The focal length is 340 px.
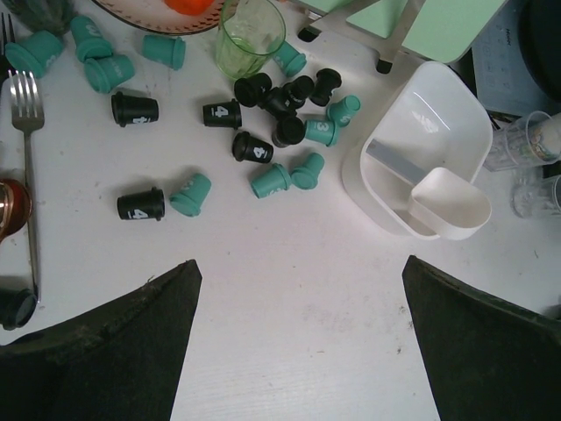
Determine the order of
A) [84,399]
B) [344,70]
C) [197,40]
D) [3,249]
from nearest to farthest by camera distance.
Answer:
[84,399] < [3,249] < [197,40] < [344,70]

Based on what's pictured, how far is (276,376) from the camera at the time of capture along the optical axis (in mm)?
408

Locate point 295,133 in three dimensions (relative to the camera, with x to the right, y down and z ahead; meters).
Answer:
(0.018, -0.094, 0.412)

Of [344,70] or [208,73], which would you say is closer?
[208,73]

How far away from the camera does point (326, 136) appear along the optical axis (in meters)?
0.445

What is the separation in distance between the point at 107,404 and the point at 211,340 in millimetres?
328

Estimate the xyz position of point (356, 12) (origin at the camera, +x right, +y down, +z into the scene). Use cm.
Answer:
(9.6, -25.5, 43.5)

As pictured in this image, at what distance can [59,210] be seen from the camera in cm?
34.5

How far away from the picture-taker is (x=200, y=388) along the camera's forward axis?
375 mm

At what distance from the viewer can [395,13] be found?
1.428ft

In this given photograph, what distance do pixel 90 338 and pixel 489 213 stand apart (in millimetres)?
441

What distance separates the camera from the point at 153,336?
100 millimetres

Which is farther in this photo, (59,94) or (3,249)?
(59,94)

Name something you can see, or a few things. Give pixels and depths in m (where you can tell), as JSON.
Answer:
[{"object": "white storage basket", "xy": [429, 123], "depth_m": 0.548}, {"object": "fork", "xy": [28, 114], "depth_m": 0.341}, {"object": "green glass", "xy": [250, 35]}]

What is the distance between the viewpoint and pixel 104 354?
7.5 centimetres

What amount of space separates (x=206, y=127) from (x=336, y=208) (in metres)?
0.198

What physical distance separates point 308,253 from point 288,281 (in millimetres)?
43

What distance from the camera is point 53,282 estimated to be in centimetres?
33.7
